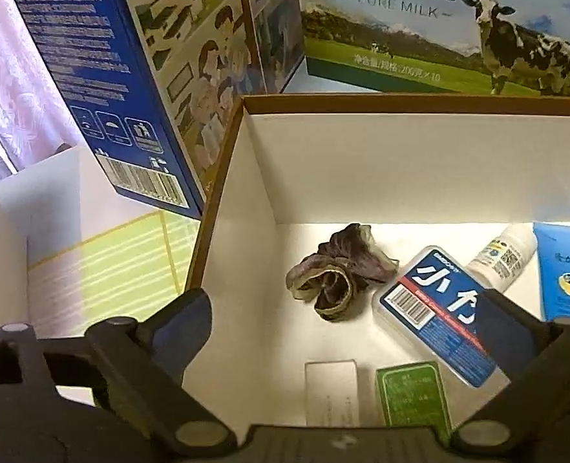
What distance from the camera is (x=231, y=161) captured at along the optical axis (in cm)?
23.4

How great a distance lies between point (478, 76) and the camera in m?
0.335

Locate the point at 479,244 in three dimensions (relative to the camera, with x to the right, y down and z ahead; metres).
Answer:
(0.129, 0.010, 0.305)

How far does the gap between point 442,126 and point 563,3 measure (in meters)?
0.135

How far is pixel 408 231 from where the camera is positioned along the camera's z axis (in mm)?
319

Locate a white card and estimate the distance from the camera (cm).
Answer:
[330, 392], 23.1 cm

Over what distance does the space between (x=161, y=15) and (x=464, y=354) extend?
242 millimetres

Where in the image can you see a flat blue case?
[437, 315]

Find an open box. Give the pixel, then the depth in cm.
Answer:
(517, 169), 26.1 cm

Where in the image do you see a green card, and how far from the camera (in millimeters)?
(412, 392), 209 millimeters

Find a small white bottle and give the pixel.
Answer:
(506, 253)

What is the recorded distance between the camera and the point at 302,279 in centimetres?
27.2

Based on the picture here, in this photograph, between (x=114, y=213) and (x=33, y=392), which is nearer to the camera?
(x=33, y=392)

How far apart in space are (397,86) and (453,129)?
0.518 ft

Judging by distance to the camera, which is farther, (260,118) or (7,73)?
(7,73)

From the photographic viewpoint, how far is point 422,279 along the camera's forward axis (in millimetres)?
265

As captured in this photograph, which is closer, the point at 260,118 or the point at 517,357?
the point at 517,357

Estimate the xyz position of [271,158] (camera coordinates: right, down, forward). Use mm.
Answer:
(-8, -42, 280)

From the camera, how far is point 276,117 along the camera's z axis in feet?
0.829

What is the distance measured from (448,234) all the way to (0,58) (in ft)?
4.058

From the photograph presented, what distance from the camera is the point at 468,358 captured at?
9.27 inches

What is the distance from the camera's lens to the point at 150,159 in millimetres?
309
